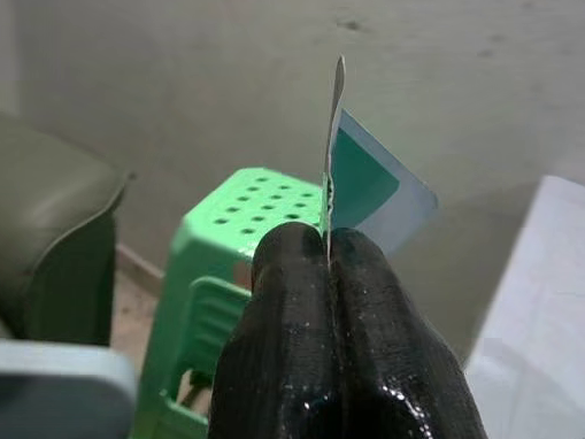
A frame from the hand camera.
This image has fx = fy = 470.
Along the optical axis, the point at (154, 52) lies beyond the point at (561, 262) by 54.3 centimeters.
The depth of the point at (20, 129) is 84.5 centimeters.
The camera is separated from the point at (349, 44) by 79.1 centimeters.
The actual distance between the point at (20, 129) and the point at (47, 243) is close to 34.3 centimeters.
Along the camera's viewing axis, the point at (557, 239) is 46.5 centimeters out.
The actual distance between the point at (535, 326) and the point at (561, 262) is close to 13.0 centimeters.
